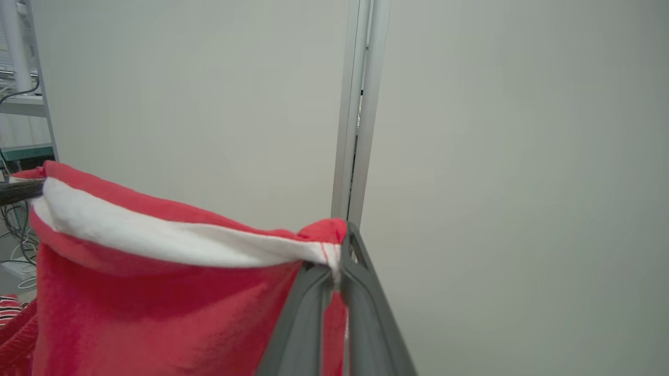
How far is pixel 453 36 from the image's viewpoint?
372 mm

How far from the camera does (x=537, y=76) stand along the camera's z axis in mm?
359

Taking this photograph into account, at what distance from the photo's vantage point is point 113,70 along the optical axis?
0.469 metres

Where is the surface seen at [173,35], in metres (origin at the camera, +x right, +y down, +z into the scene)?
(-0.285, -0.306, 0.439)

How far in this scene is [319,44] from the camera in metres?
0.421

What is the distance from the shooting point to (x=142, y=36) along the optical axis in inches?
17.39

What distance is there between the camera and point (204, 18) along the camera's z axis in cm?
42.8

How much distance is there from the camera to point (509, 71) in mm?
367

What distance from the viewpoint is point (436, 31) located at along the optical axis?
0.374 metres

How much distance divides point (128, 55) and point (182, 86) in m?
0.110

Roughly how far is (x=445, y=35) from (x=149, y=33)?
49.7 centimetres

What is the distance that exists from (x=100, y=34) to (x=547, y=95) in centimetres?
76.3

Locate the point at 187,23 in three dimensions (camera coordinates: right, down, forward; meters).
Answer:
(-0.255, -0.322, 0.433)

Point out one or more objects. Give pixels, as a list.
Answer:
- metal post (370, 116)
- garment (156, 292)
